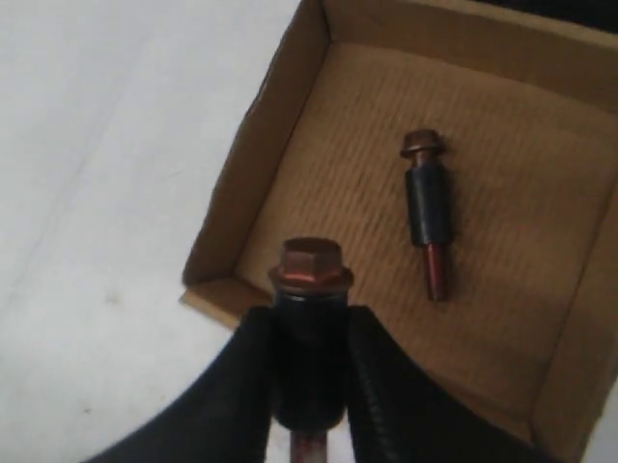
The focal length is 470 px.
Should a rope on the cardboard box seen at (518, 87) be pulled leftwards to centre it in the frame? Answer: yes
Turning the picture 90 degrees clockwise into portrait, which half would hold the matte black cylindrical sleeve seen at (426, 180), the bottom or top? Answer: bottom
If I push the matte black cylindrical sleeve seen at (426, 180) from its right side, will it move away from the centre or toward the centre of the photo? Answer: toward the centre
